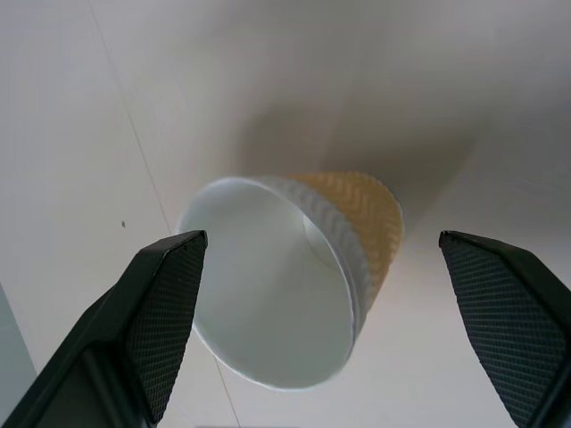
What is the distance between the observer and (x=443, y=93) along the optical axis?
151 millimetres

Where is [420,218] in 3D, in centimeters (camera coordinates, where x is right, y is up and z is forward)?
(6.5, -0.2, 16.7)

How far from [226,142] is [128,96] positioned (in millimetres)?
100

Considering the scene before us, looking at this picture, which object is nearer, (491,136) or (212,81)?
(491,136)

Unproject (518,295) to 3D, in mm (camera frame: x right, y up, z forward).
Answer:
(47, -16, 69)

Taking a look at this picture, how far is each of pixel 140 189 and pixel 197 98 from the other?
10.1 centimetres

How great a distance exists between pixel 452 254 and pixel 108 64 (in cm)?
27.7

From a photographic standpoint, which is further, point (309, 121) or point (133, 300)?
point (309, 121)

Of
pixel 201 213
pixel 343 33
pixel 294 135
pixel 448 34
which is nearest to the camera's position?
pixel 201 213

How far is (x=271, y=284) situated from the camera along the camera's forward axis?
0.520ft

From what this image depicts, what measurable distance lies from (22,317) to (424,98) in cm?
63.5

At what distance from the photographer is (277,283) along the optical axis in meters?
0.162

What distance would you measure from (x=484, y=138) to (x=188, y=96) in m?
0.176

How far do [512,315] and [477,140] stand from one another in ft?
0.329

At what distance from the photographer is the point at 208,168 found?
0.237 meters

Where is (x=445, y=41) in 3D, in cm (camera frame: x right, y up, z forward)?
(6.7, 7.3, 14.6)

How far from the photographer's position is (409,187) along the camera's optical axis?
16.8cm

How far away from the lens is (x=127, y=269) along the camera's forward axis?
7.0 centimetres

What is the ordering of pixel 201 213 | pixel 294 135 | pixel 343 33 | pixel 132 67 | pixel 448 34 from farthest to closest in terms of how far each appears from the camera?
pixel 132 67
pixel 294 135
pixel 343 33
pixel 448 34
pixel 201 213

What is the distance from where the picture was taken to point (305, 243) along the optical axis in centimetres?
18.5

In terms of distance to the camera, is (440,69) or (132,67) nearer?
(440,69)

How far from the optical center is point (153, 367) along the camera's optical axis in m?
0.066

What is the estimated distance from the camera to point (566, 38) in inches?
4.94
